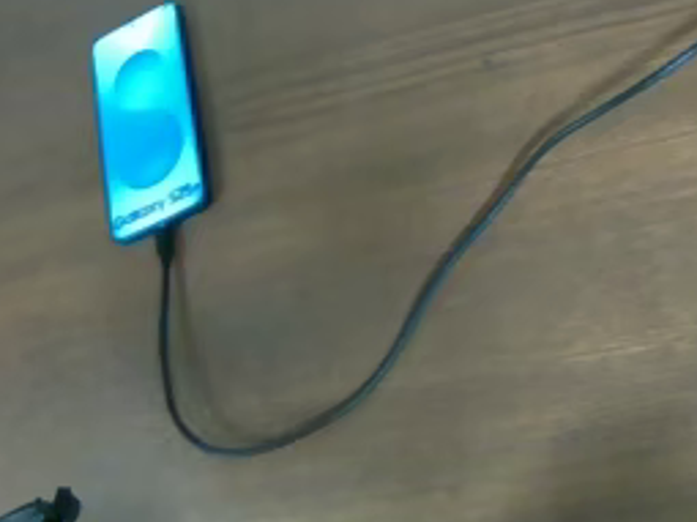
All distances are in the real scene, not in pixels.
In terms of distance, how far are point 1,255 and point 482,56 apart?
1.183 ft

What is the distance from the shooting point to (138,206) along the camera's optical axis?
595 mm

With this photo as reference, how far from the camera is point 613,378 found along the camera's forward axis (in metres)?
0.424

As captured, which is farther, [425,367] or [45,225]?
[45,225]

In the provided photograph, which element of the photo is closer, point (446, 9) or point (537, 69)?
point (537, 69)

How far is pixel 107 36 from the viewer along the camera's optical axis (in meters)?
0.649

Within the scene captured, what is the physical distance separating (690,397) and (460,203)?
0.537 ft

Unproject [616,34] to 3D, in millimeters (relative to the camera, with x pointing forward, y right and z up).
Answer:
(468, 147, 125)

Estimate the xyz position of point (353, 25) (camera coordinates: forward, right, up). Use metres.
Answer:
(0.556, 0.005, 0.147)

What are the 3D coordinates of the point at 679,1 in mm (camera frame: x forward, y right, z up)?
(454, 179, 141)

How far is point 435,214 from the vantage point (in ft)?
1.627

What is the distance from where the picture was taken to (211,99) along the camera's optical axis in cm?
59.7

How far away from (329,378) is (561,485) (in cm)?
14.4

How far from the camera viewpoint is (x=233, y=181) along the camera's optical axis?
0.571 m

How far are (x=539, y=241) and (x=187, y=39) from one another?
0.297m

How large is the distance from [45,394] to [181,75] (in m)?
0.221

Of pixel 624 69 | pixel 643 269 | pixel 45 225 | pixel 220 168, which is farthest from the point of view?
pixel 45 225

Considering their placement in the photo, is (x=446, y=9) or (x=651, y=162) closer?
(x=651, y=162)

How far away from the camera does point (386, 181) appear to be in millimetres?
517

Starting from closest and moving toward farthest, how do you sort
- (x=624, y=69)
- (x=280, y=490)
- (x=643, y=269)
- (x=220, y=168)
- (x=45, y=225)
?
(x=643, y=269) < (x=624, y=69) < (x=280, y=490) < (x=220, y=168) < (x=45, y=225)

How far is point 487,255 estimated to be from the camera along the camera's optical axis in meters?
0.474

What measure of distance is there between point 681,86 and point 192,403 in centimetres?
33.1

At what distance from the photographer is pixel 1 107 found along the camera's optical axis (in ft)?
2.280
